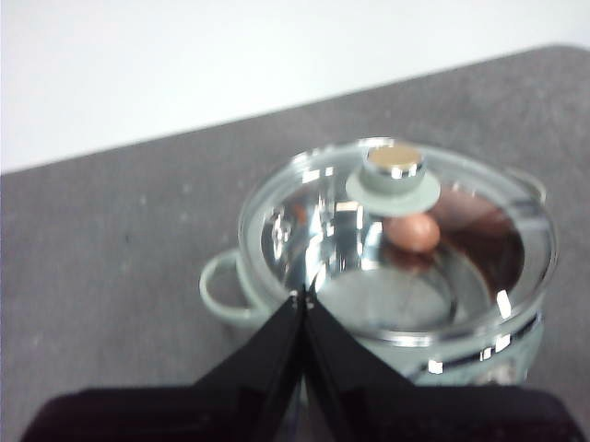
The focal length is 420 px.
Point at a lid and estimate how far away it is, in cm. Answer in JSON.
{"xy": [420, 243], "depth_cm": 39.3}
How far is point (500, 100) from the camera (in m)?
0.776
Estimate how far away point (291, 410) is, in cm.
10.0
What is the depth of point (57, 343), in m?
0.434
